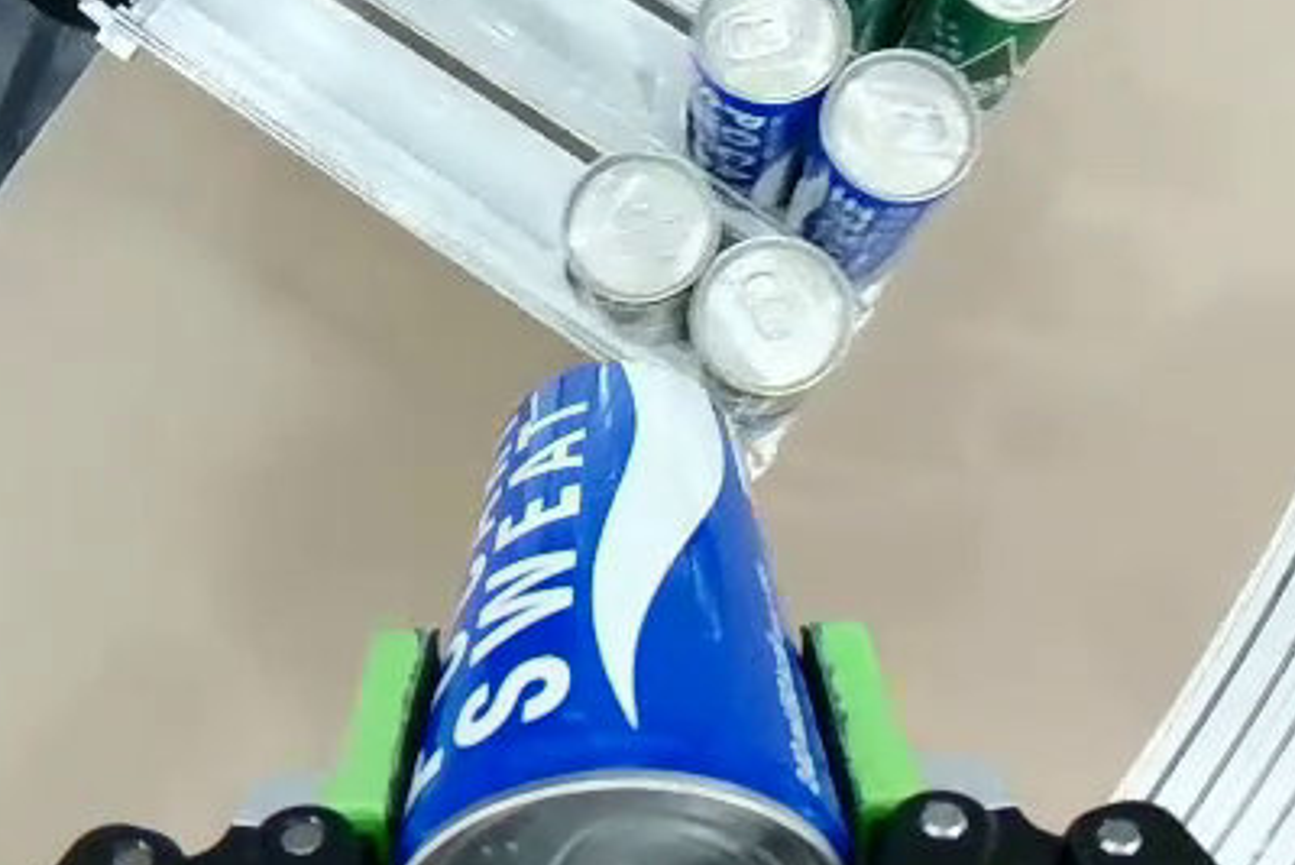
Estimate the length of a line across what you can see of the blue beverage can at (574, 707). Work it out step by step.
Actual span ≈ 4.1 cm
Opposite edges: (437, 698), (814, 723)
Span in pixels = √((814 - 437)² + (723 - 698)²) = 378 px
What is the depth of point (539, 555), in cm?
14.0
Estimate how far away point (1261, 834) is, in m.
0.573
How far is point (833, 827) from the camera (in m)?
0.103
